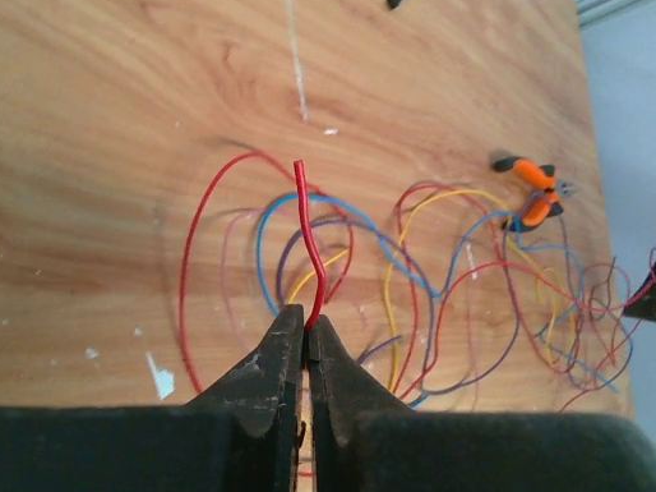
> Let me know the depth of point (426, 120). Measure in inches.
14.0 inches.
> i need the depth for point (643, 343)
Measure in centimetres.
67.4 centimetres.
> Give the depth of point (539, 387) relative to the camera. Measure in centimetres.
41.7 centimetres.
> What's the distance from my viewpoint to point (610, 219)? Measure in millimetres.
721 millimetres.
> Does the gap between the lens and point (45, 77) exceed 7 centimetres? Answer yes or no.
Yes.
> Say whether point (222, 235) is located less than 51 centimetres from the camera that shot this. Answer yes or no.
Yes.
